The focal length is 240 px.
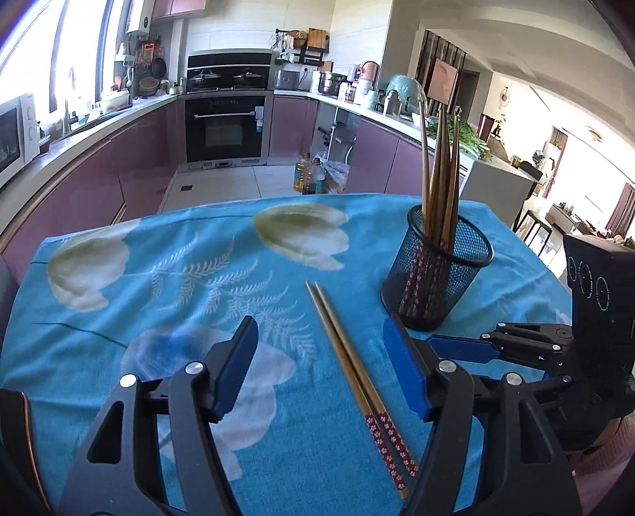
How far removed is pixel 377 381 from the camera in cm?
18.4

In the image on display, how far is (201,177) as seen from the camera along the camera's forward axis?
2006 mm

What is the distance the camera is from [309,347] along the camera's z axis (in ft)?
0.67

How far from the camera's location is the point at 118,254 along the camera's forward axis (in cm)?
22.7

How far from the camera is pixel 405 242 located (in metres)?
0.22

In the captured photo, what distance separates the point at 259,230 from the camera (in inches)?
11.80

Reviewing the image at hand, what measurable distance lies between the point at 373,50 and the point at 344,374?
2.19 meters

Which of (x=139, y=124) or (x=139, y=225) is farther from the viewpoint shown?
(x=139, y=124)

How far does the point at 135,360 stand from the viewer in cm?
15.2

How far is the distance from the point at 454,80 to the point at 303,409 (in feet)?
14.35

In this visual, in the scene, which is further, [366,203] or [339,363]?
[366,203]

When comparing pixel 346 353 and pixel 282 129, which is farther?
pixel 282 129

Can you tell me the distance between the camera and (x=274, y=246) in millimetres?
295

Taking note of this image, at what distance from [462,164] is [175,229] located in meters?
0.84

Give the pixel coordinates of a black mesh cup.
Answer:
[436,270]

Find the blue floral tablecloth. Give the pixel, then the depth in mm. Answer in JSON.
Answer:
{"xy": [158, 278], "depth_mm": 219}

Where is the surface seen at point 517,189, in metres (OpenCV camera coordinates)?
(0.900, -0.308, 0.815)

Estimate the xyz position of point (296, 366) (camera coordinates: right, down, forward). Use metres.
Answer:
(-0.020, 0.090, 0.187)

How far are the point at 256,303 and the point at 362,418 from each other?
14.2cm
